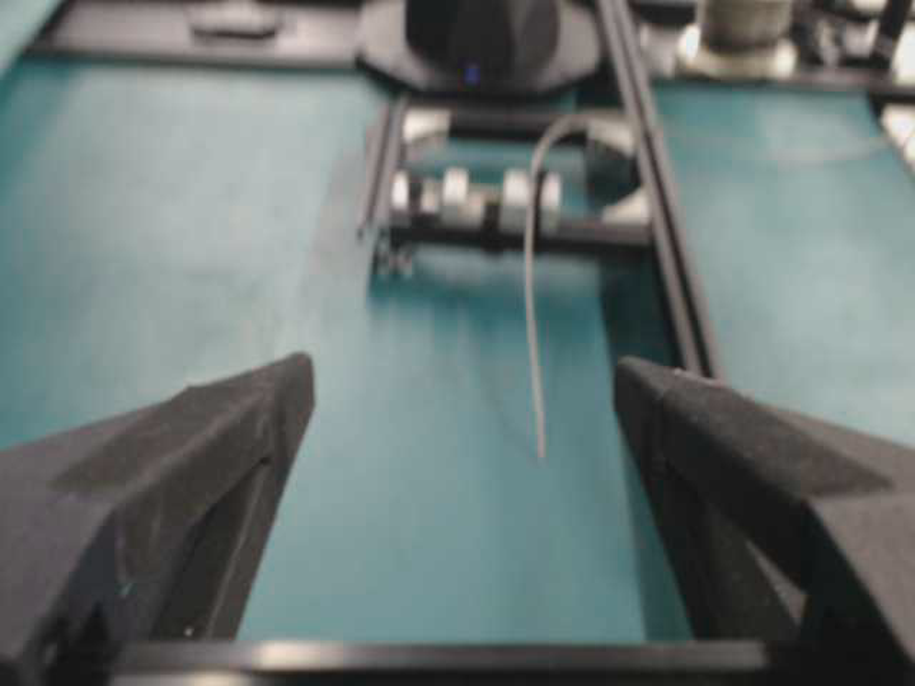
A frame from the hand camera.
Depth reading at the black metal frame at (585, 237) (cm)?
52.4
